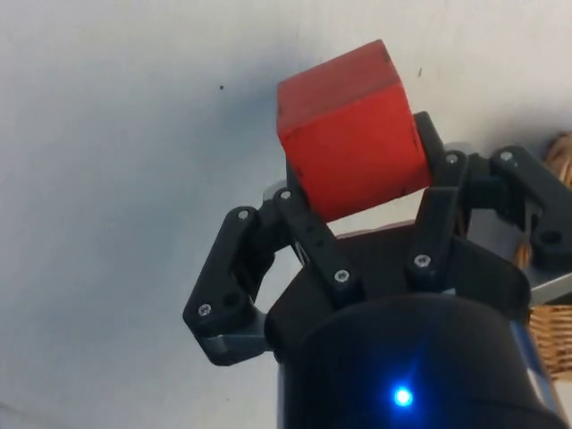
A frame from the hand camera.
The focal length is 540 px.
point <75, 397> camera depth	0.468m
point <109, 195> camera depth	0.356m
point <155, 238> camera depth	0.377m
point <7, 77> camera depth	0.311m
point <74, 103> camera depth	0.321m
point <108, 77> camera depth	0.312m
